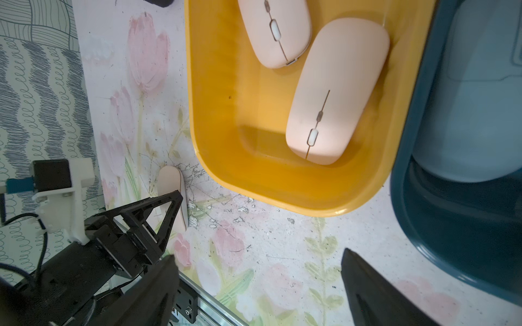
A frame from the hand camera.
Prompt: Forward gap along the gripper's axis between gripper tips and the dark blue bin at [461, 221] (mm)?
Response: approx. 37 millimetres

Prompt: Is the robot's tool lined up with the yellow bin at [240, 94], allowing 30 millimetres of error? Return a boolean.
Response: false

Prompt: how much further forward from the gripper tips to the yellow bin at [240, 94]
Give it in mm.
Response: approx. 156 millimetres

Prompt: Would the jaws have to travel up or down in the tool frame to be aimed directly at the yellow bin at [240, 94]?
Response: up

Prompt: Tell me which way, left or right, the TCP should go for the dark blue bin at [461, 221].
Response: right

